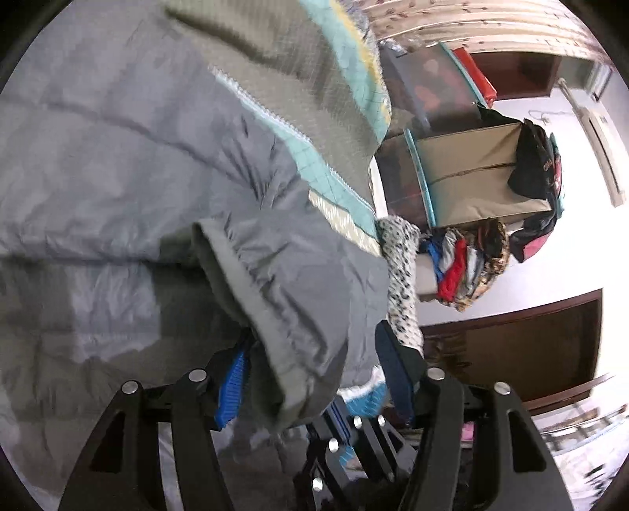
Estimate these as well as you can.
The point at (504, 303) lies at roughly 50in from the camera.
The point at (384, 113) is more remote from the camera than the point at (399, 356) by 19in.
Between the point at (494, 317) and the point at (266, 458), the one that lies farther from the camera is the point at (494, 317).
The depth of the point at (392, 339) is 4in.
Going straight from the point at (504, 303) to the point at (392, 339) covers 68in.
The point at (354, 439) is at a depth of 6in.
The straight-line distance between the point at (399, 356) and the point at (384, 113) is 27in.
The real-world distance between the point at (354, 439) and the point at (494, 317) is approximately 68in.
